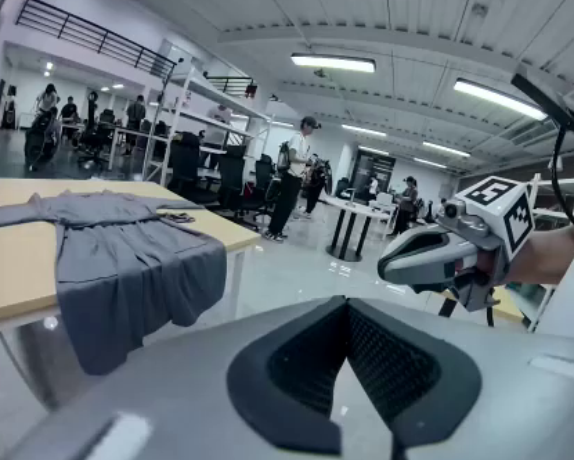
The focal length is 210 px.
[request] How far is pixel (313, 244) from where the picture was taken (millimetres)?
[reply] Looks like 3222 millimetres.
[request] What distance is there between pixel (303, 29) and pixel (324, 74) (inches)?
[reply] Estimated: 28.0 inches.
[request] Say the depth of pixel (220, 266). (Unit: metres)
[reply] Maybe 0.783 metres.
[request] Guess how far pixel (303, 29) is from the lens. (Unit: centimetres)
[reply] It's roughly 189.7 centimetres from the lens.
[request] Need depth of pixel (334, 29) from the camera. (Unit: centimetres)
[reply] The depth is 173.0 centimetres.
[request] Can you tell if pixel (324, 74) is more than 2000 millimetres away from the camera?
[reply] yep
